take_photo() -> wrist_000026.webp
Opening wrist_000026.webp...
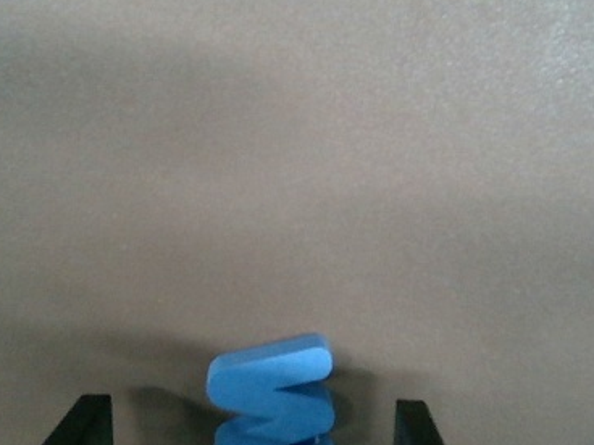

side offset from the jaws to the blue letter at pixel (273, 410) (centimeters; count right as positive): 0.6
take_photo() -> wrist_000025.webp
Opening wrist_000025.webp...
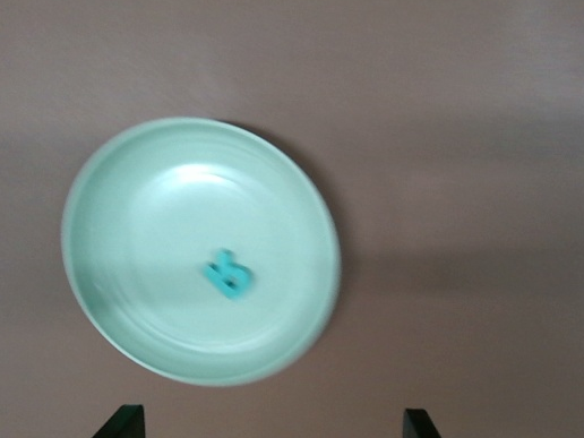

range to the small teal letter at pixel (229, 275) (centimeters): 32.7
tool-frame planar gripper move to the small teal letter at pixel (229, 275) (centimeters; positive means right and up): [-4.4, 3.9]
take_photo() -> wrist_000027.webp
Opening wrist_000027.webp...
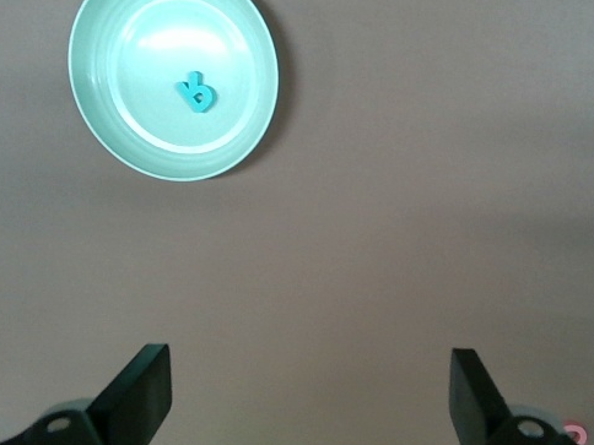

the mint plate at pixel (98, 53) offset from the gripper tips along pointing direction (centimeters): 29.6
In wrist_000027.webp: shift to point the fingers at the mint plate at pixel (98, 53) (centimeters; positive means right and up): [-21.9, 16.7]
